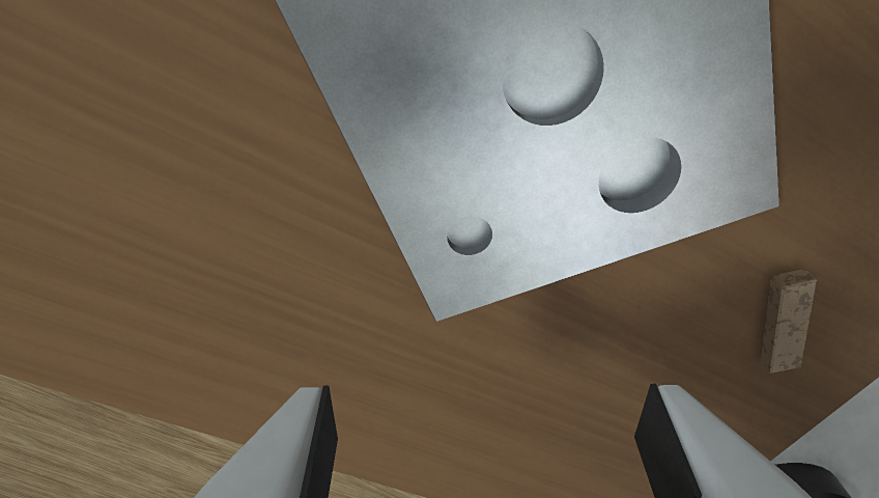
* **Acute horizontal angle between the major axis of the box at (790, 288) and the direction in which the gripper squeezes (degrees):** 78 degrees
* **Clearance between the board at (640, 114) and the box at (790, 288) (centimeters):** 4.6cm
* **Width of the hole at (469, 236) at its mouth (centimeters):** 1.7cm
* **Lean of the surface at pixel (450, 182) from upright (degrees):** 90 degrees
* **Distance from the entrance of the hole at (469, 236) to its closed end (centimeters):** 0.5cm
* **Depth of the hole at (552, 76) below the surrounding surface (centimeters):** 0.6cm
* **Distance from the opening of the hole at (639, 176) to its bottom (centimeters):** 1.0cm
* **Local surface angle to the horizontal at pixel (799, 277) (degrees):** 89 degrees
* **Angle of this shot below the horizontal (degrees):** 57 degrees
